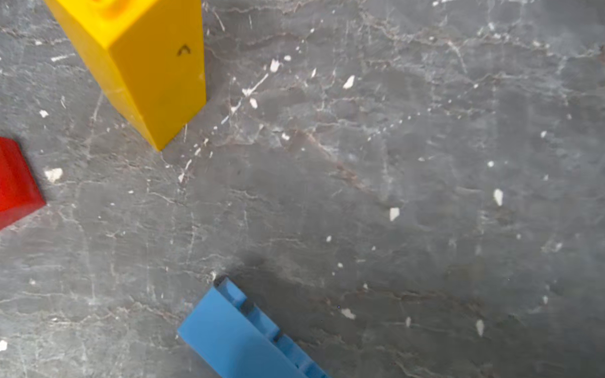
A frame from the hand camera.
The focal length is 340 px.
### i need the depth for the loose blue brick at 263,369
Estimated at 0.101 metres.

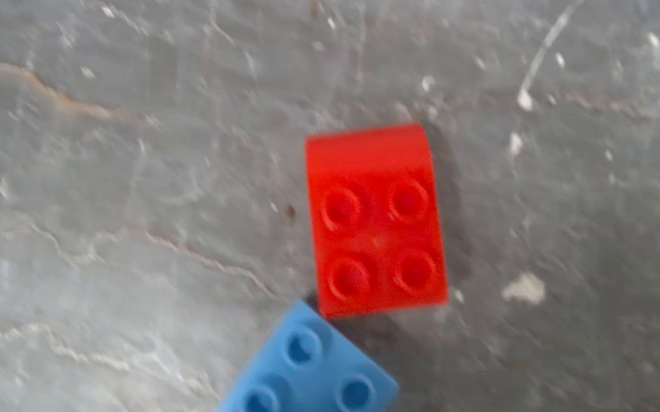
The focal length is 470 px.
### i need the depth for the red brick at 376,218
Estimated at 0.113 metres.

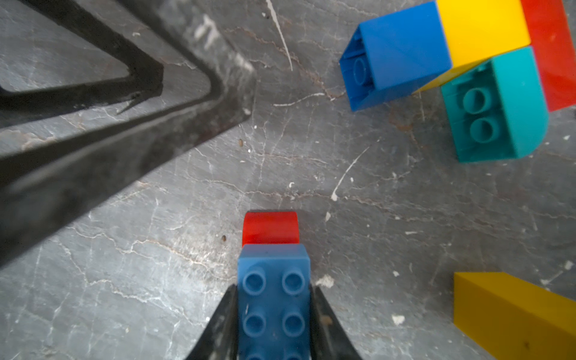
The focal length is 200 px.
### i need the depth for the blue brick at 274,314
Estimated at 0.080 metres.

